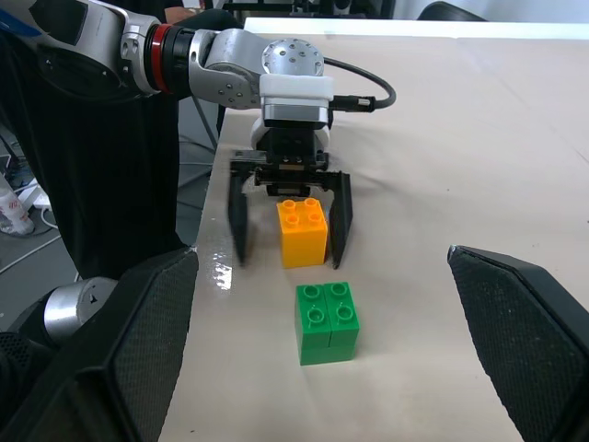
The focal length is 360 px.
What distance separates the orange-yellow cube @ (302, 229) from the camera? Tell me briefly.
9.5 inches from the camera.
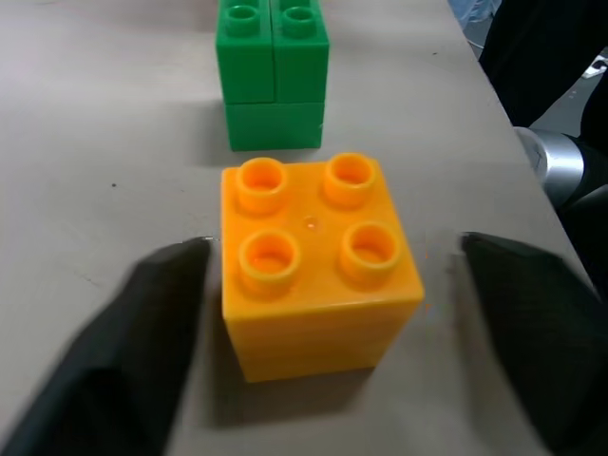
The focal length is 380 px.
What distance separates the green cube @ (269, 72) from the camera? Tell me briefly.
4.1 inches from the camera.
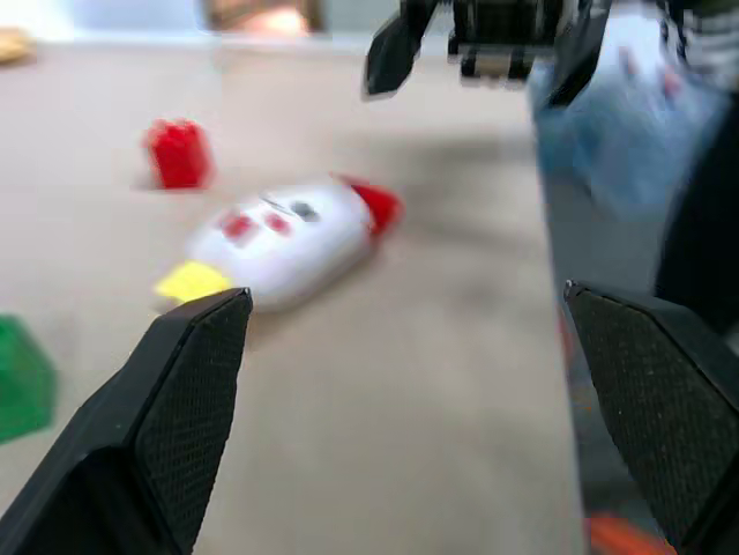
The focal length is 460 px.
What distance separates the red cube @ (179, 153) from the camera? Tell me briefly.
12.1 inches from the camera.
